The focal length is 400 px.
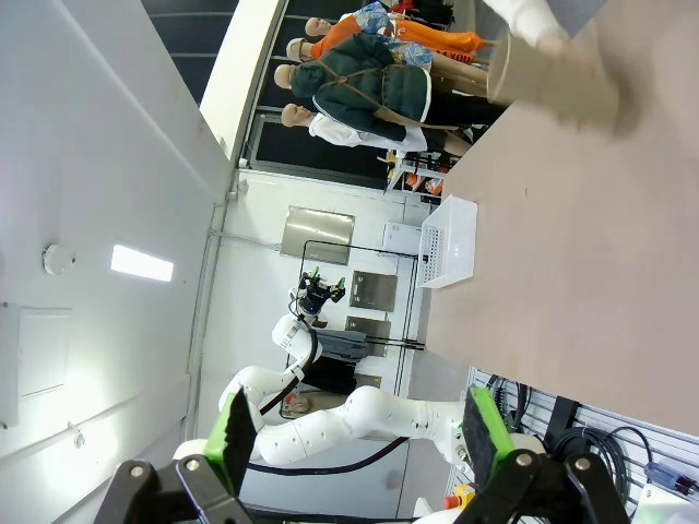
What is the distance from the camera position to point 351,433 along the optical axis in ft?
3.156

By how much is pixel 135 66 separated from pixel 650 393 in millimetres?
2624

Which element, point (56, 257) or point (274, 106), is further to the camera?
point (274, 106)

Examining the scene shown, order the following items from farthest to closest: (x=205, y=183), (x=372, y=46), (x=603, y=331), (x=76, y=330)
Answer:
(x=205, y=183) → (x=372, y=46) → (x=76, y=330) → (x=603, y=331)

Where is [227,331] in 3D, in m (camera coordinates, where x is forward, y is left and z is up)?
(4.009, 1.306, -0.567)

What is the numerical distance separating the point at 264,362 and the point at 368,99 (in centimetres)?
289.6

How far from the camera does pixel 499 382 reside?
95.5cm

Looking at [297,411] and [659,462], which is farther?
[297,411]

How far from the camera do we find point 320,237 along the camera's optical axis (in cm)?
424.0

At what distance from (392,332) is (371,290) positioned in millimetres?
493

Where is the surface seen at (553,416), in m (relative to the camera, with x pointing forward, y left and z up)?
(0.690, -0.403, -0.278)

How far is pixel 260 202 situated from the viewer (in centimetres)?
422.7

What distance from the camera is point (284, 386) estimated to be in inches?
47.42

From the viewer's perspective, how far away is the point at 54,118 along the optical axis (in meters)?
1.333

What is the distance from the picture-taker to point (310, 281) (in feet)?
4.159

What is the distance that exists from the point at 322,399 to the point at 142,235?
2.412 meters

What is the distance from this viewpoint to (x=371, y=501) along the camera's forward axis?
3.630 m

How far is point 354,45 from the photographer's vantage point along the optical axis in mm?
1995

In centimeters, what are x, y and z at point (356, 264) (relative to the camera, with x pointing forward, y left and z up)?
(422.6, -5.0, 13.5)

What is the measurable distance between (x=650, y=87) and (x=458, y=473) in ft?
3.593

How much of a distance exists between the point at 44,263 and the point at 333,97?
5.652 ft

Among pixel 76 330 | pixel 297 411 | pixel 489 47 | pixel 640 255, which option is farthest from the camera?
pixel 297 411

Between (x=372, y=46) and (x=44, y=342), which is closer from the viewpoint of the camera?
(x=44, y=342)
